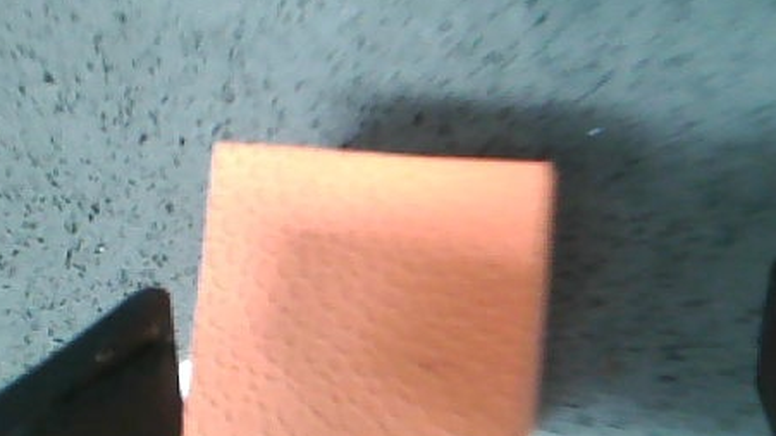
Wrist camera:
Operator: Point to an orange cube, then give the depth in centimetres. If it isn't there, say 'N/A'.
Robot: <365, 324>, 14.3 cm
